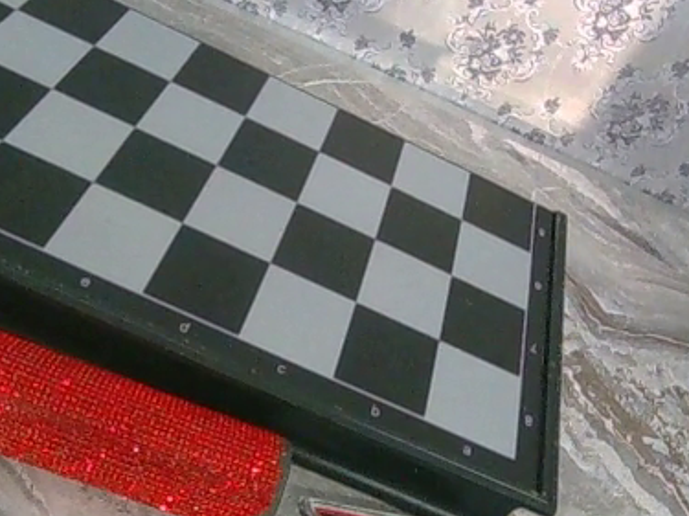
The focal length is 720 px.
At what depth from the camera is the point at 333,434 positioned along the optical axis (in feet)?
0.894

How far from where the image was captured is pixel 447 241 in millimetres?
350

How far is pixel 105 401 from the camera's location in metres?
0.241

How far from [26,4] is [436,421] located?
10.71 inches

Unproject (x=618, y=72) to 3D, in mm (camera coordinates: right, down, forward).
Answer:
(188, -127, 496)

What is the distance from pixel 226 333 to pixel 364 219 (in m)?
0.097

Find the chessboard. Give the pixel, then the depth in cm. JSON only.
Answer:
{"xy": [199, 206], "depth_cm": 30.5}

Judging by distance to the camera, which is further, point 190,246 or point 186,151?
point 186,151

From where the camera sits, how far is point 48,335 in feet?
0.873

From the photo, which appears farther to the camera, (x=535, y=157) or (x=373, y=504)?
(x=535, y=157)

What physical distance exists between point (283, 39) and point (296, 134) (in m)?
0.148

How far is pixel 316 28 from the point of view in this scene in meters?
0.512

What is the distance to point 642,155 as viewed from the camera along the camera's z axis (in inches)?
21.22

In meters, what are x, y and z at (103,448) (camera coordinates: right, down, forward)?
(-0.079, 0.063, 0.236)

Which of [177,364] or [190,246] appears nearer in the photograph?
[177,364]

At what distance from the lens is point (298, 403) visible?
263mm

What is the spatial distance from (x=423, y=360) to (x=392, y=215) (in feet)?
0.259

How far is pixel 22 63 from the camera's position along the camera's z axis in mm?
318
